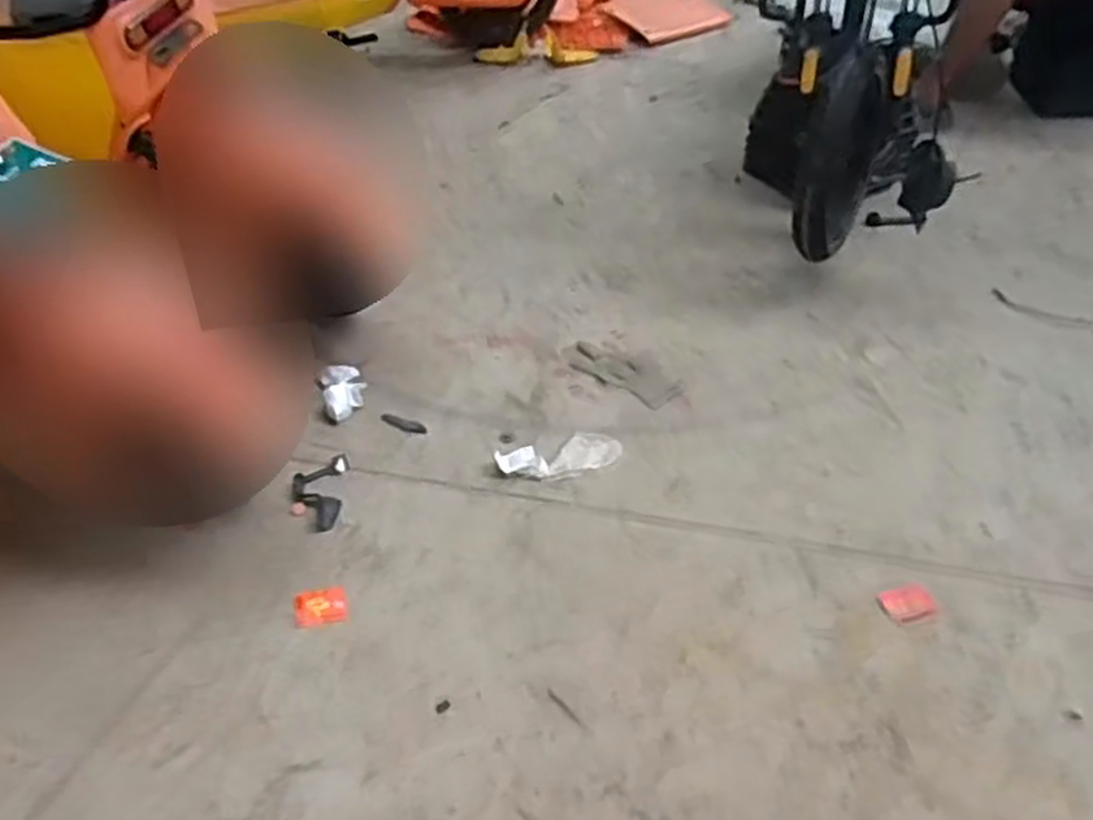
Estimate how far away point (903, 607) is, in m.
1.222
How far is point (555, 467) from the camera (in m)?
1.433
